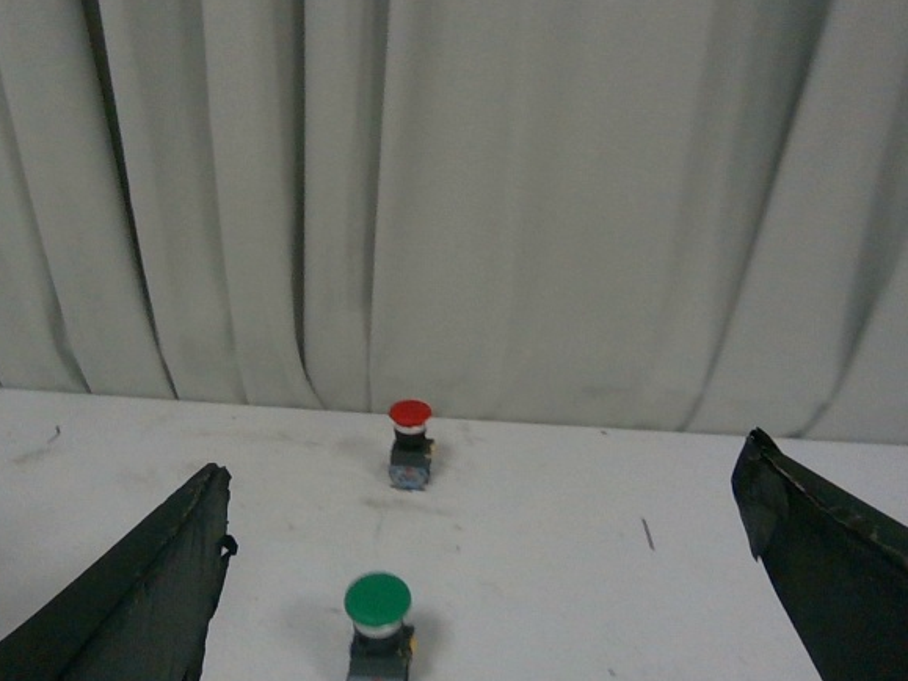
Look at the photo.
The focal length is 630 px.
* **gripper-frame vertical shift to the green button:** down by 0.24 m
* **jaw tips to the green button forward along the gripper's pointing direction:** 0.15 m
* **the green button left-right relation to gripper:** left
